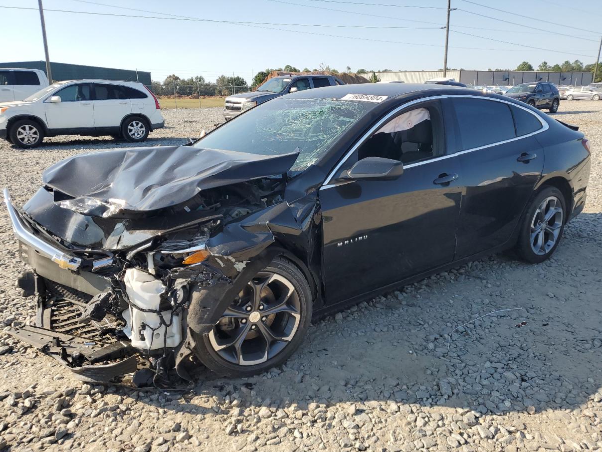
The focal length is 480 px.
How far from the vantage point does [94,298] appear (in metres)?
2.81

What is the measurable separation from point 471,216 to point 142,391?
2846 millimetres

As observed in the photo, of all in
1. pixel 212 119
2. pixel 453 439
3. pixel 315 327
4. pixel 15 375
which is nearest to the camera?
pixel 453 439

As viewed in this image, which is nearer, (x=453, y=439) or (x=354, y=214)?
(x=453, y=439)

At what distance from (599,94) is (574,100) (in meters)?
2.00

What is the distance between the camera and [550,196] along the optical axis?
15.4ft

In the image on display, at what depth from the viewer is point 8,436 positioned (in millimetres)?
2521

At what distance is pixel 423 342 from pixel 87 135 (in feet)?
42.8

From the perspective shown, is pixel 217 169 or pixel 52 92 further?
pixel 52 92

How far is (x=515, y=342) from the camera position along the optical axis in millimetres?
3462

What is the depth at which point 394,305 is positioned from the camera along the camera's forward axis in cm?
400

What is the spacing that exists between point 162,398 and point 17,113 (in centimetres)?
1238

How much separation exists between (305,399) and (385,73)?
63.3 m

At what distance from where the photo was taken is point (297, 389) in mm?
2933

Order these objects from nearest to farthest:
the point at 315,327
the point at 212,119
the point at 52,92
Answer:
the point at 315,327 → the point at 52,92 → the point at 212,119

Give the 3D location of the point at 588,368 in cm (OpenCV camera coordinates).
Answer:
(190, 95, 314)

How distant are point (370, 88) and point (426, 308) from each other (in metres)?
1.94

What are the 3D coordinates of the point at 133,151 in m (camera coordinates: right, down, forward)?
(-1.21, -0.54, 3.46)

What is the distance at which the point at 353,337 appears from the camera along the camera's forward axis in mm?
3519

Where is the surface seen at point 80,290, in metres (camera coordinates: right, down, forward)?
(-1.39, 0.40, 3.00)

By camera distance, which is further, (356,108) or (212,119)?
(212,119)

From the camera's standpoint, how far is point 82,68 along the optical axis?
42.7m

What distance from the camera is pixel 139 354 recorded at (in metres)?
2.88
